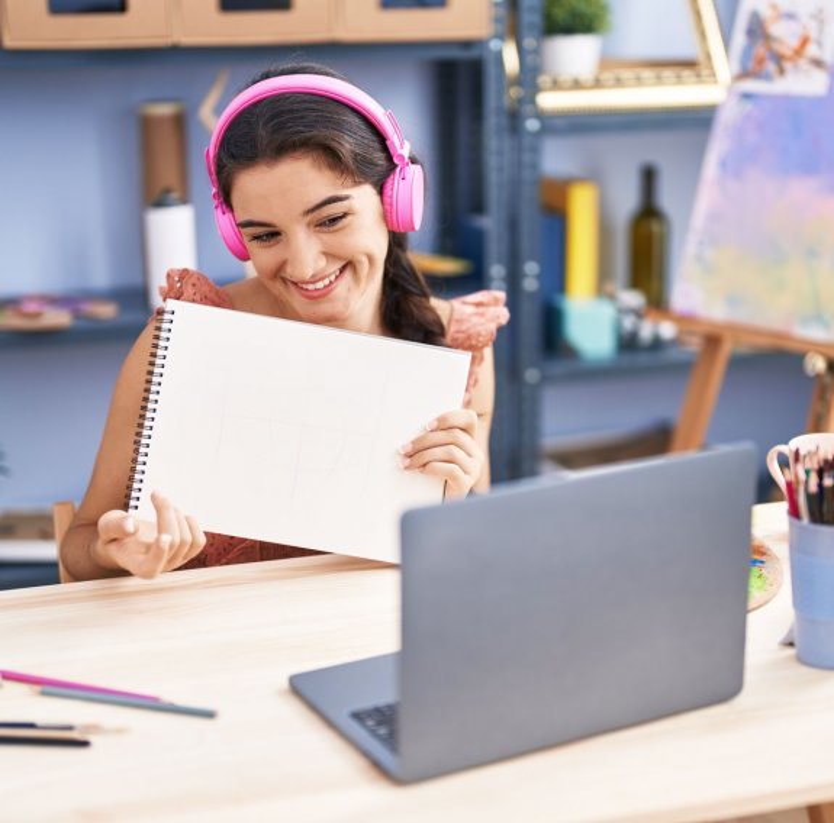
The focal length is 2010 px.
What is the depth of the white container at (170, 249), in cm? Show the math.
Edges: (152, 205), (156, 307)
Actual span parallel to the image plane ≈ 15.9 cm
Apparent span = √((156 - 152)² + (307 - 205)²) = 102 px
Distance from the camera = focal length × actual span / apparent span = 2010 × 15.9 / 102 = 313.3 cm
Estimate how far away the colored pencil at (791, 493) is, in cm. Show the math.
Edges: (787, 468), (794, 517)
Actual span parallel to the image plane ≈ 4.3 cm
Apparent span = √((794 - 787)² + (517 - 468)²) = 49 px
Distance from the camera = focal length × actual span / apparent span = 2010 × 4.3 / 49 = 176.4 cm
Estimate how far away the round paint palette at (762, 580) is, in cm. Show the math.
Edges: (757, 539), (751, 612)
Actual span parallel to the image plane ≈ 7.1 cm
Apparent span = √((757 - 751)² + (612 - 539)²) = 73 px
Distance from the camera = focal length × actual span / apparent span = 2010 × 7.1 / 73 = 195.5 cm
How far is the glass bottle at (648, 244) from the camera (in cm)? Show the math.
Edges: (649, 163), (648, 304)
Actual span parallel to the image plane ≈ 25.9 cm
Apparent span = √((649 - 648)² + (304 - 163)²) = 141 px
Distance from the camera = focal length × actual span / apparent span = 2010 × 25.9 / 141 = 369.2 cm
